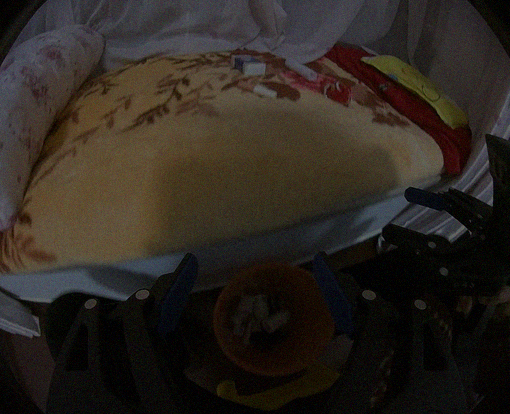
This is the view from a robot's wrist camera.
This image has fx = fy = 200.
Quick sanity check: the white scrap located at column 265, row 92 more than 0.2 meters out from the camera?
Yes.
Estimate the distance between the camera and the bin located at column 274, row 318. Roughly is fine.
0.50 meters.
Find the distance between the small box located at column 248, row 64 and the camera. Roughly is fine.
0.36 meters.
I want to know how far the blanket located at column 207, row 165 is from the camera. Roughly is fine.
0.18 meters.
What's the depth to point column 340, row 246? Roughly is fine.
0.60 meters.
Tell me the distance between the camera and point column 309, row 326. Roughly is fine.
0.40 meters.
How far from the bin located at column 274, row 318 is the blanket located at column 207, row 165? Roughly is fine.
0.49 meters.
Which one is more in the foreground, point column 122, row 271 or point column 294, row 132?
Point column 294, row 132.
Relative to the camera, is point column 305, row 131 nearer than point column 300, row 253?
Yes.
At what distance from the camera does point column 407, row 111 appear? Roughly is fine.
0.41 meters.
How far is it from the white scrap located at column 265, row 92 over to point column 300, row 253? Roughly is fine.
0.38 meters.
